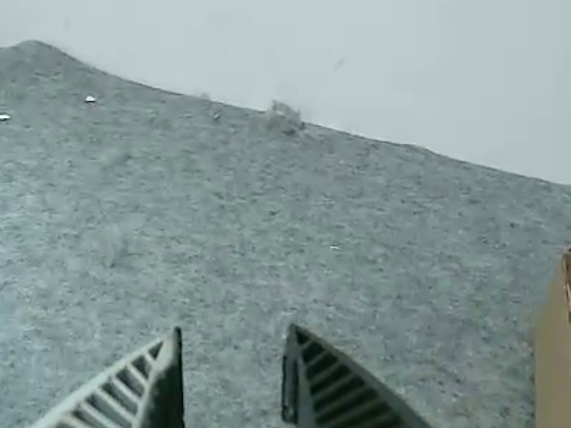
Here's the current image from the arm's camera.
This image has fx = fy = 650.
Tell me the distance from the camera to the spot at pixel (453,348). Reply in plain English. Close to 35.1 cm.
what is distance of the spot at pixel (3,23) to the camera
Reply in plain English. It's 65.4 cm away.
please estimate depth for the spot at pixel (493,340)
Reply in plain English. 36.2 cm, roughly.
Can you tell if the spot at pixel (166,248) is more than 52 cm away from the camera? no
